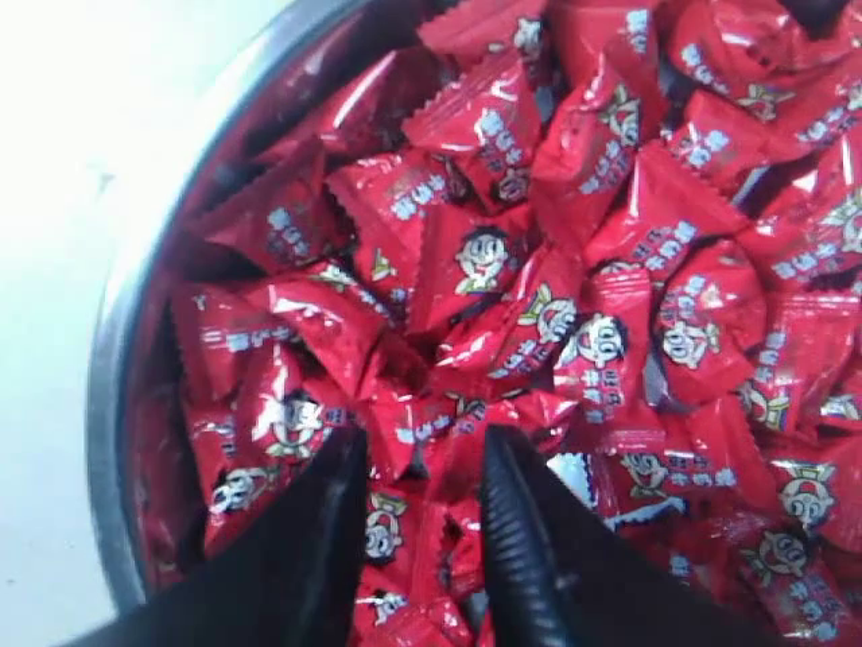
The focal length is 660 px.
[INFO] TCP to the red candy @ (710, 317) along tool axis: 4.2cm
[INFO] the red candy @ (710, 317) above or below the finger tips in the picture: above
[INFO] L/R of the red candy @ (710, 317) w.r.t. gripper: right
